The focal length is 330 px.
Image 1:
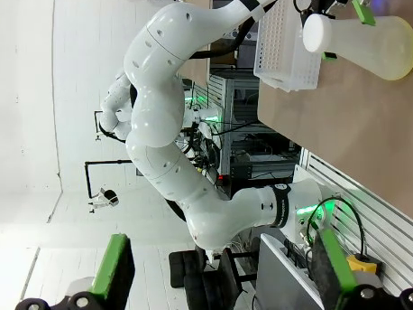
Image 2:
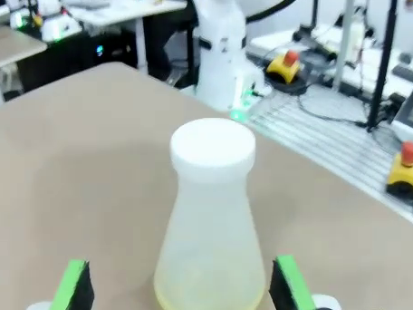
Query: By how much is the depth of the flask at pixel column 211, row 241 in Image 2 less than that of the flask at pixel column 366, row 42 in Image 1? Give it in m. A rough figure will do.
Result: 0.2 m
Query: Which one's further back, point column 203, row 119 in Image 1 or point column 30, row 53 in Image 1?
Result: point column 30, row 53 in Image 1
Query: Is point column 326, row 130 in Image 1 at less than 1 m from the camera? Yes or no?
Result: yes
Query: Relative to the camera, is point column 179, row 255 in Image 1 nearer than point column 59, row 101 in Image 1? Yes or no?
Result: yes
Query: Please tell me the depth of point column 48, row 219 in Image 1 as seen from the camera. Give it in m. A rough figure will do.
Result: about 4.1 m
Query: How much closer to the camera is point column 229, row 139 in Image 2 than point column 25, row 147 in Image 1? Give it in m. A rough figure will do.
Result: 4.3 m
